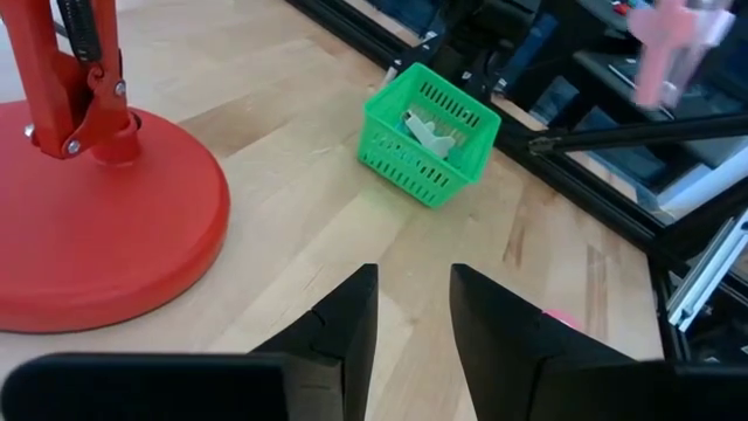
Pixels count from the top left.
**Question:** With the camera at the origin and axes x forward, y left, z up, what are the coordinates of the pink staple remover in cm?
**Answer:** (19.9, -15.9, 9.8)

